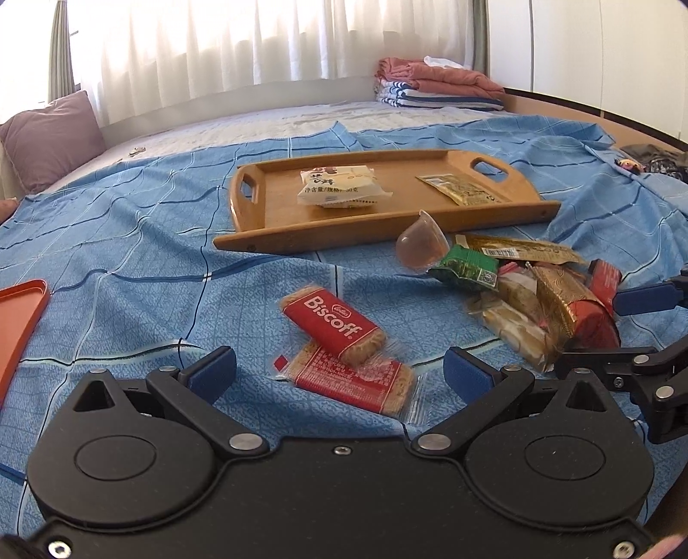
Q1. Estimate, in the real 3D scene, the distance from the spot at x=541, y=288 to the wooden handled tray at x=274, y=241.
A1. 8.1 inches

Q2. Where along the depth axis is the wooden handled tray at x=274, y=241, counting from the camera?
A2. 10.4 inches

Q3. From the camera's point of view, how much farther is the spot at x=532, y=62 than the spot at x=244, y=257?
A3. 30.8 inches

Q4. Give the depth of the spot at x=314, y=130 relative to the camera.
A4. 33.1 inches

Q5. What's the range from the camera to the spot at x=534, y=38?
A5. 37.0 inches

